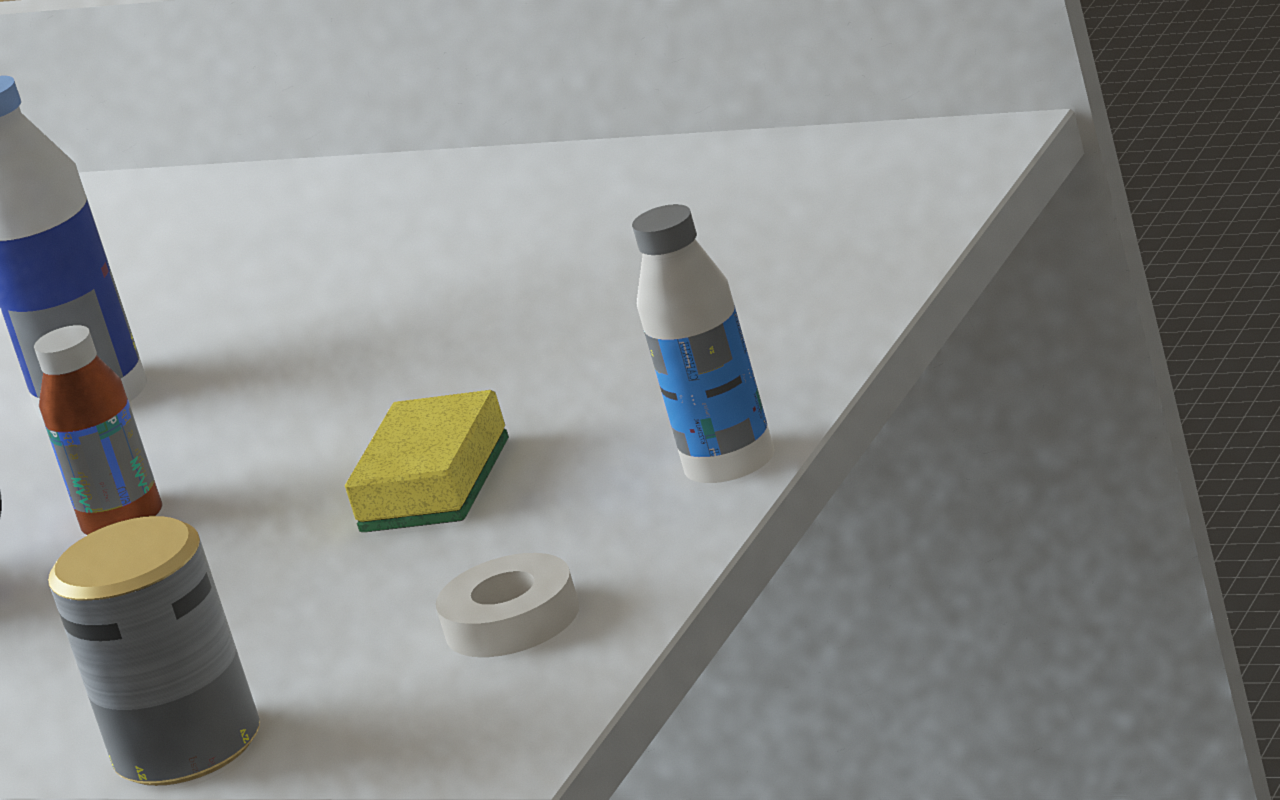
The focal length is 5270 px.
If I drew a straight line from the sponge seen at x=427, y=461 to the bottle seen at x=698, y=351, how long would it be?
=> About 0.16 meters apart.
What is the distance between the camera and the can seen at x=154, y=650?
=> That's 2.47 meters.
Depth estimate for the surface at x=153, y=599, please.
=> Roughly 2.46 meters from the viewpoint.
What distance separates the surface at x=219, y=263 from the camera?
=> Depth: 3.07 meters.
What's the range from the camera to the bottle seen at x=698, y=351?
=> Around 2.61 meters.
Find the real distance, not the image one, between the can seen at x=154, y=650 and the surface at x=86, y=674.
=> Roughly 0.04 meters in a straight line.
